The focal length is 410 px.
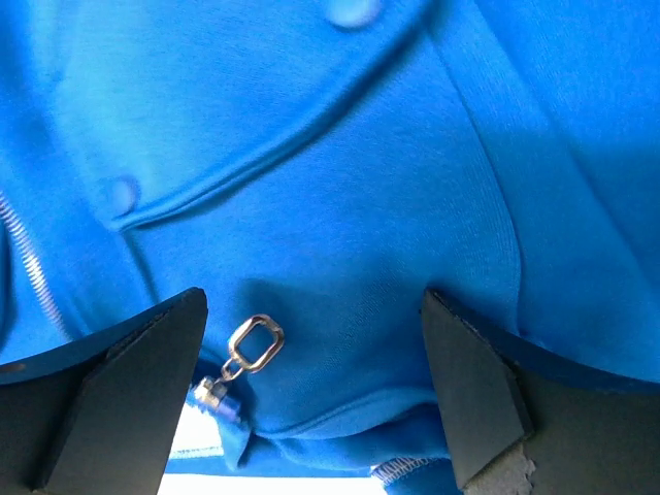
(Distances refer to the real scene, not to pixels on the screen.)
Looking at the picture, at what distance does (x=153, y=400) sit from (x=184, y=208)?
3.06 inches

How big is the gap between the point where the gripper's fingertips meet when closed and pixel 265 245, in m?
0.027

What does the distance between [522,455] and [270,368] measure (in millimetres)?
118

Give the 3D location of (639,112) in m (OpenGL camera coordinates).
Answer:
(0.080, 0.037, -0.104)

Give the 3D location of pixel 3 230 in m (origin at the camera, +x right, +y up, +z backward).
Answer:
(-0.163, 0.012, -0.199)

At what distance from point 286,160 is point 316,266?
3.9 centimetres

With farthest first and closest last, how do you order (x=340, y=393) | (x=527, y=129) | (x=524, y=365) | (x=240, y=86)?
(x=340, y=393), (x=240, y=86), (x=527, y=129), (x=524, y=365)

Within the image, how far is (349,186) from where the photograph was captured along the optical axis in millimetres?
136

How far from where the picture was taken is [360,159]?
0.433ft

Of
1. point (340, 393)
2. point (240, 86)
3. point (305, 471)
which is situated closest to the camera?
point (240, 86)

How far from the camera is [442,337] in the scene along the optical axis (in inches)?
4.93

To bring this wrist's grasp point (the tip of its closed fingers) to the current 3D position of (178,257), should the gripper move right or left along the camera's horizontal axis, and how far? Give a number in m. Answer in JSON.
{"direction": "left", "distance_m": 0.058}

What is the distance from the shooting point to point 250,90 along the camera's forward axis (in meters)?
0.134

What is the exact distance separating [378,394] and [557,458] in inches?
4.07

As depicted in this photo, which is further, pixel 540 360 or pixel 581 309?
pixel 581 309

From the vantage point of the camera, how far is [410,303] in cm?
14.5

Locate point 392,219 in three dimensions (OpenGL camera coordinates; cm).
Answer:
(2.1, 1.2, -13.5)

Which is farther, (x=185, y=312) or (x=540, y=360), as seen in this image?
(x=185, y=312)

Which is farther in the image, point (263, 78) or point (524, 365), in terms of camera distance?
point (263, 78)

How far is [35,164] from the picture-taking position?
18.1cm

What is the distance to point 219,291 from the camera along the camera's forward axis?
0.551ft

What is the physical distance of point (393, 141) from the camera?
0.127 m

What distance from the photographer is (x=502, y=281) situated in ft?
0.428

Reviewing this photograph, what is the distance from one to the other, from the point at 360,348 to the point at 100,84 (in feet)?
0.466

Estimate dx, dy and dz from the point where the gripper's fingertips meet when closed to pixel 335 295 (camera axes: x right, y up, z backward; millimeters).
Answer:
(8, 1, -1)

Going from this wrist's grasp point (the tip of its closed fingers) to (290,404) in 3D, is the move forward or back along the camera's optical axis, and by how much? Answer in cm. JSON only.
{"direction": "forward", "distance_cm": 2.8}

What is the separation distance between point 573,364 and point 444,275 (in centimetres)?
5.6
